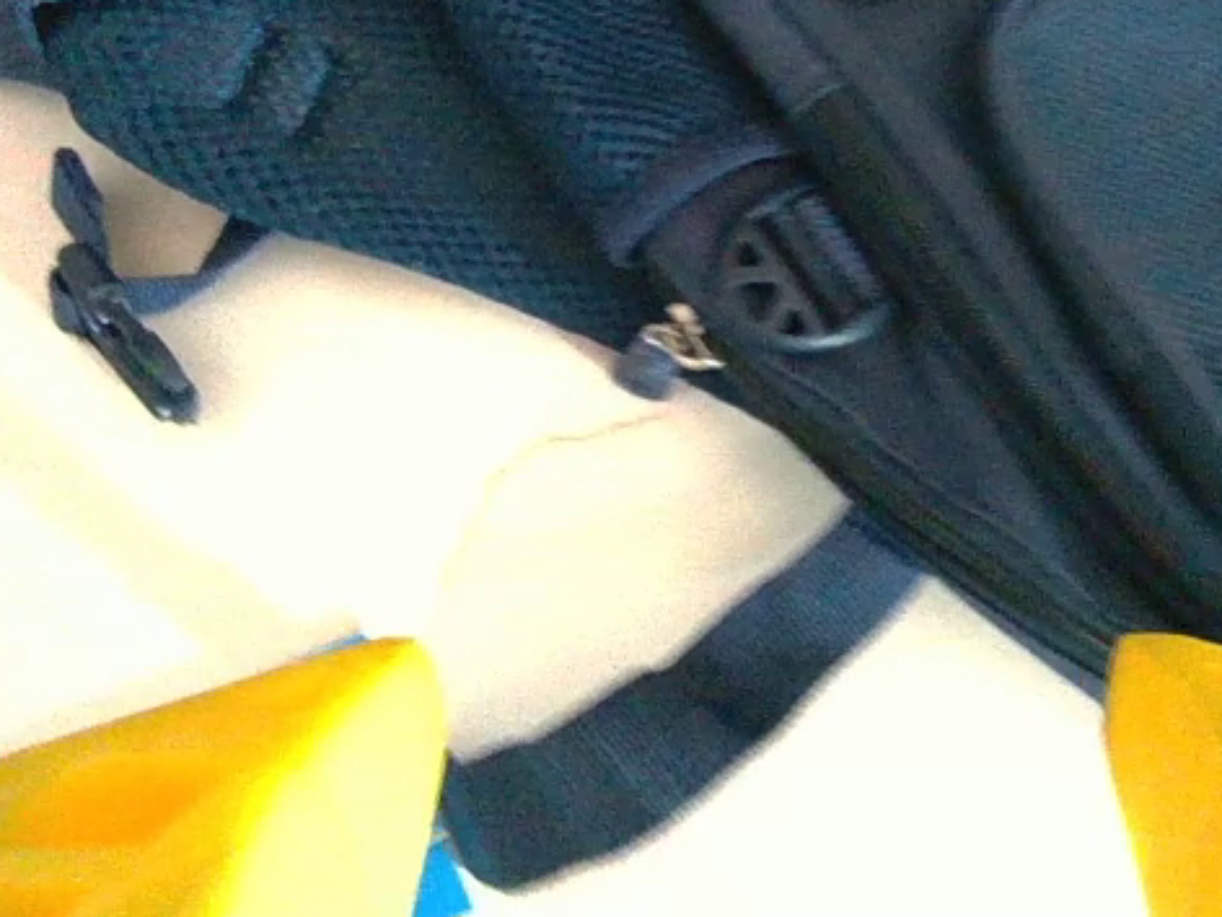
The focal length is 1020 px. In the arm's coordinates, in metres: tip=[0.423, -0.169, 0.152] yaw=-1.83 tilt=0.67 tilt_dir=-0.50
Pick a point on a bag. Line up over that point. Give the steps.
Bag: pixel (1135, 234)
Where the gripper would land: (660, 590)
Error right in the picture ≈ 0.083 m
Error up in the picture ≈ 0.066 m
Picture right, in the arm's axes = (cos(yaw), sin(yaw)) = (cos(-1.83), sin(-1.83)) = (-0.256, -0.967)
Picture up, in the arm's axes = (-sin(yaw), cos(yaw)) = (0.967, -0.256)
Move = error right * picture right + error up * picture up = 0.083 * (-0.256, -0.967) + 0.066 * (0.967, -0.256) = (0.043, -0.097) m
New position = tip + move = (0.423, -0.169) + (0.043, -0.097) = (0.466, -0.266) m
Distance to move = sqrt(0.043^2 + (-0.097)^2) = 0.106 m
Lined up to begin with (within 0.02 m)? 0.106 >= 0.02, so no
